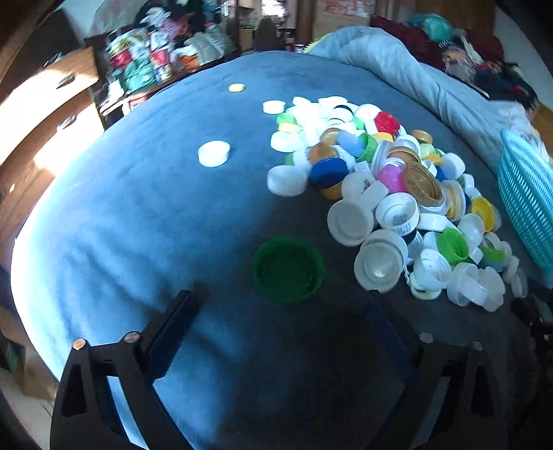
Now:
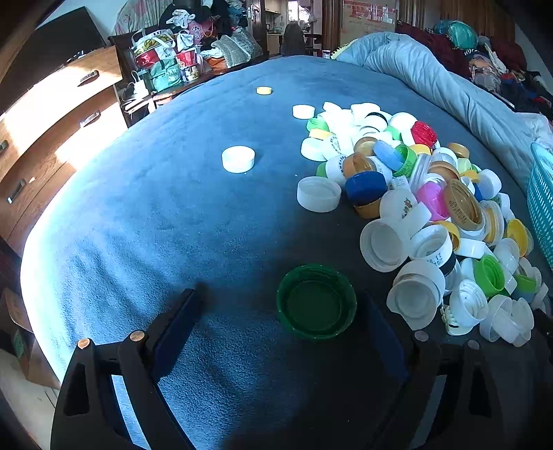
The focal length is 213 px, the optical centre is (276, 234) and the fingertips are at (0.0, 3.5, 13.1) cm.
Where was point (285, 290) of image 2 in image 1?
[260, 260]
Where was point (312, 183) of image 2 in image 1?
[281, 171]
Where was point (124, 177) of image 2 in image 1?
[108, 175]
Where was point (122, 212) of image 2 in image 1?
[109, 208]
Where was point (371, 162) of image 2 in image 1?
[334, 150]
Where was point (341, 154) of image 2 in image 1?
[307, 145]
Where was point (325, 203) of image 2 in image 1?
[293, 188]
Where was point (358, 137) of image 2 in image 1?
[324, 129]
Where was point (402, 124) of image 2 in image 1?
[367, 115]
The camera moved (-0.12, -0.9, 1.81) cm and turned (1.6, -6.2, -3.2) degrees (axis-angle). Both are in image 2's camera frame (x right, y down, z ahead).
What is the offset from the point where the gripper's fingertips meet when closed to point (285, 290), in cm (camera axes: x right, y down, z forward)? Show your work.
Match in image 1: (260, 260)
Lens distortion: small
With the camera's turn undone = (260, 260) rotated by (-1.6, 6.2, 3.2) degrees = (281, 266)
Parallax in y = 266 - 290 = -24 px
Pixels from centre = 266 - 234 = 32 px
Depth = (focal length * move down - pixels from centre * move ahead) / parallax = (213 * (-0.9) - 32 * 1.81) / (-24) = (-191.7 - 57.92) / (-24) = -249.62 / (-24) = 10.4 cm
Right of the camera = (x - centre x) * depth / focal length = (285 - 276) * 10.4 / 213 = 0.4 cm
Down from the camera = (y - centre y) * depth / focal length = (290 - 234) * 10.4 / 213 = 2.7 cm
Offset = (right, down, depth) - fingertips = (0.4, 2.7, 10.4) - (0.0, 3.5, 13.1) = (0.4, -0.8, -2.7) cm
Between the fingers? maybe
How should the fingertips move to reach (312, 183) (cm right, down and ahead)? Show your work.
Match in image 1: (281, 171)
Lens distortion: small
With the camera's turn undone = (281, 171) rotated by (-1.6, 6.2, 3.2) degrees = (307, 178)
Parallax in x = 307 - 312 = -5 px, too small to triangulate
Estimated depth ~ 15.1 cm
Right of the camera = (x - centre x) * depth / focal length = (312 - 276) * 15.1 / 213 = 2.6 cm
Down from the camera = (y - centre y) * depth / focal length = (183 - 234) * 15.1 / 213 = -3.6 cm
Offset = (right, down, depth) - fingertips = (2.6, -3.6, 15.1) - (0.0, 3.5, 13.1) = (2.6, -7.1, 2.0) cm
Between the fingers? no
